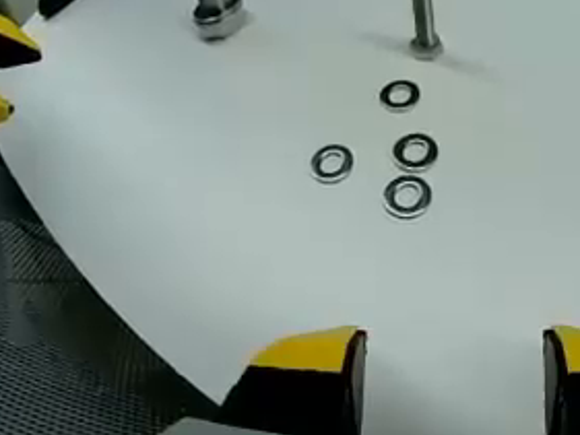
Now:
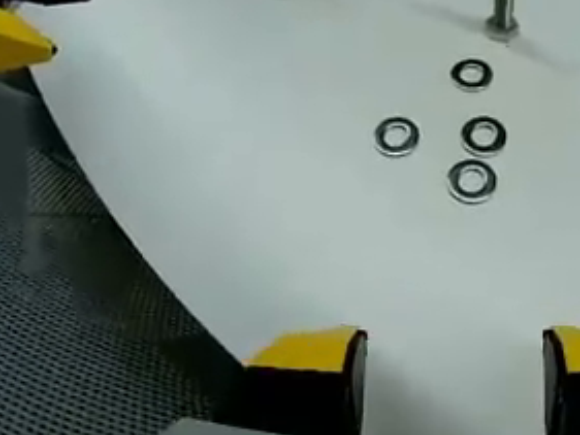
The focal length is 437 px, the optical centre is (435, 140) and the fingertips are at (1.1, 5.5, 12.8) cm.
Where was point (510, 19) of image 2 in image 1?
[433, 37]
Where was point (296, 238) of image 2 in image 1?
[244, 270]
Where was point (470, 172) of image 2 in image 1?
[405, 188]
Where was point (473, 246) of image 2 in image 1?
[411, 260]
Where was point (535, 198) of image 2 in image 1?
[471, 206]
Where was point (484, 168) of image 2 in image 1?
[418, 182]
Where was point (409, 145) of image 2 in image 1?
[344, 170]
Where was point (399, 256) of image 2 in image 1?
[342, 277]
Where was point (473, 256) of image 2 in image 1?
[415, 270]
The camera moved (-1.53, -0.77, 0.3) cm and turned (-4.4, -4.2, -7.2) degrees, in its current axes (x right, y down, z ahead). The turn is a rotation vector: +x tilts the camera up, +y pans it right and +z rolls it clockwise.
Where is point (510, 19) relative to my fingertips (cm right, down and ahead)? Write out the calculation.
In image 1: (433, 37)
Lens distortion: too large to triangulate
Depth ≈ 21.4 cm
Right of the camera ≈ 3.8 cm
Down from the camera ≈ -6.2 cm
Offset = (right, down, depth) − fingertips = (3.8, -6.2, 21.4) − (1.1, 5.5, 12.8) = (2.7, -11.7, 8.6) cm
Between the fingers? no
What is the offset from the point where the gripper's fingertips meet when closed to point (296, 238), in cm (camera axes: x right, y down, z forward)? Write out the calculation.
In image 1: (244, 270)
Lens distortion: too large to triangulate
Depth ≈ 16.5 cm
Right of the camera ≈ -5.6 cm
Down from the camera ≈ 3.9 cm
Offset = (right, down, depth) − fingertips = (-5.6, 3.9, 16.5) − (1.1, 5.5, 12.8) = (-6.7, -1.6, 3.7) cm
Between the fingers? no
